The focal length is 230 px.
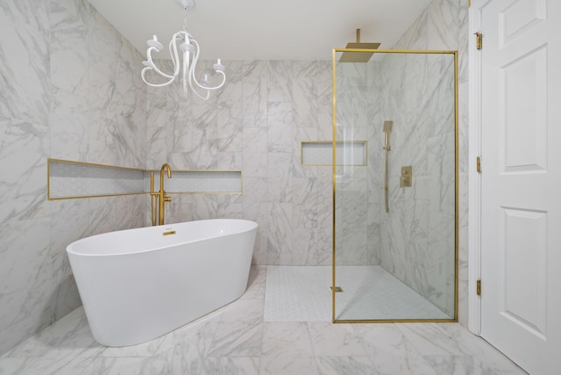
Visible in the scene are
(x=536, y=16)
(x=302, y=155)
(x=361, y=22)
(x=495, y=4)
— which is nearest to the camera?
(x=536, y=16)

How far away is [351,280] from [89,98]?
2.57 meters

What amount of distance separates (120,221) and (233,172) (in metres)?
1.29

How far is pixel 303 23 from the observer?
2.15 meters

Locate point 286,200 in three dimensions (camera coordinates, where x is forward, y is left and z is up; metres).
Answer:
(2.83, -0.07, -0.16)

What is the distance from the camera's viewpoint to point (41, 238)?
5.07 ft

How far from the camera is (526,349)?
3.89 ft

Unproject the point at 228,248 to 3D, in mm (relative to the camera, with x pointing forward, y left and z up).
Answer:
(1834, 413, -479)

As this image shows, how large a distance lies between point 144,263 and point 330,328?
126 centimetres

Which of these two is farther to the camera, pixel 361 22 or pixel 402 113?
pixel 361 22

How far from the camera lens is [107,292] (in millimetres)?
1301

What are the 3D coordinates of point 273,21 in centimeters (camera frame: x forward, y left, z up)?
(212, 7, 152)

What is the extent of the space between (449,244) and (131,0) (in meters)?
3.10

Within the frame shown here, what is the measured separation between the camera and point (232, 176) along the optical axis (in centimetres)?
290

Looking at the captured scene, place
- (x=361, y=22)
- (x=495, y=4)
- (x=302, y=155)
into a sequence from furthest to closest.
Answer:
1. (x=302, y=155)
2. (x=361, y=22)
3. (x=495, y=4)

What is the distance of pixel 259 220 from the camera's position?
2.83m

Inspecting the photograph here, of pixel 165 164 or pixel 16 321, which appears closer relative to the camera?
pixel 16 321

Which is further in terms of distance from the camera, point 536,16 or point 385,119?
point 385,119

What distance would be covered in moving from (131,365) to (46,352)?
56 centimetres

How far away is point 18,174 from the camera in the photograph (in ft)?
4.63

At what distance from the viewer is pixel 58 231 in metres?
1.67

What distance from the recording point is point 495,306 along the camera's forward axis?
1.36 meters

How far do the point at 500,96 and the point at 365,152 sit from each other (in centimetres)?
77
